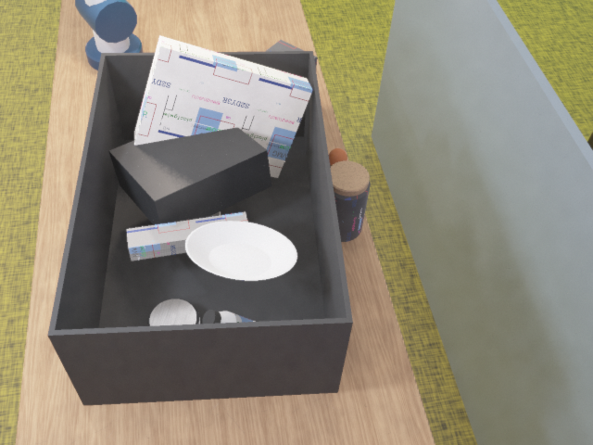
Q1. Depth to the surface at (353, 120), please. Tell me briefly.
A1. That's 240 centimetres.

Q2. Tell me the distance between the box at pixel (220, 99) and the jar at pixel (350, 197). Tell me briefly.
A2. Close to 29 centimetres.

Q3. what is distance of the plate at pixel (241, 250) to the camera
Tell me briefly.
A3. It's 103 centimetres away.

Q4. Tell me how far into the scene the jar at pixel (350, 197) sits, measured from the camera. Tell me briefly.
A4. That's 114 centimetres.

